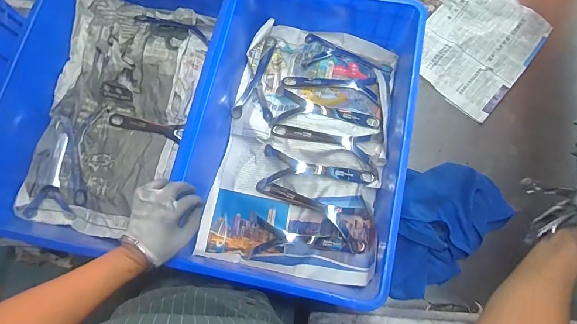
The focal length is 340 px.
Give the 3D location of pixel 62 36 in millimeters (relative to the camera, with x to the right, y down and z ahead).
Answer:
(-449, -250, 681)

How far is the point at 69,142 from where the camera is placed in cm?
68.7

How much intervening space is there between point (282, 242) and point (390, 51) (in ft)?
1.484

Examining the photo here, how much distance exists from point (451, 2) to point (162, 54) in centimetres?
67.9

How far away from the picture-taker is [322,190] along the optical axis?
2.116 feet

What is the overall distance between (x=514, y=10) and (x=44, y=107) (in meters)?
1.029

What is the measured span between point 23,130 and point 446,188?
2.711ft

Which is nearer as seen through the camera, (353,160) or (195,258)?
(195,258)

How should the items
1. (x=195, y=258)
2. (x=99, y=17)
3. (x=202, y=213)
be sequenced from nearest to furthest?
1. (x=195, y=258)
2. (x=202, y=213)
3. (x=99, y=17)

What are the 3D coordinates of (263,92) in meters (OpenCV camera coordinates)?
(-0.051, -0.140, 0.683)

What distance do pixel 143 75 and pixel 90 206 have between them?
0.277 meters

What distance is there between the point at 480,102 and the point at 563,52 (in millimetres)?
313

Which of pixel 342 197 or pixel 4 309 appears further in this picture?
pixel 342 197

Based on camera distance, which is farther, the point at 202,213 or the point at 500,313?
the point at 202,213

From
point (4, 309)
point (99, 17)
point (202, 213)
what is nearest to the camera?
point (4, 309)

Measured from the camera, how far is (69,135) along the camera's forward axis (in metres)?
0.688

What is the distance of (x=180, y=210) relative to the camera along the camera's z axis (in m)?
0.506

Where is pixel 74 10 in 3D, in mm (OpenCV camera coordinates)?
(-432, -307, 690)

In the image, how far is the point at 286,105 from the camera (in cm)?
68.4

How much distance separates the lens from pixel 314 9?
660 mm

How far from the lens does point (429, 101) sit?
0.774 m

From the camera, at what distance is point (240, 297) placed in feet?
1.457

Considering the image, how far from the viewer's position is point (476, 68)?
0.764m
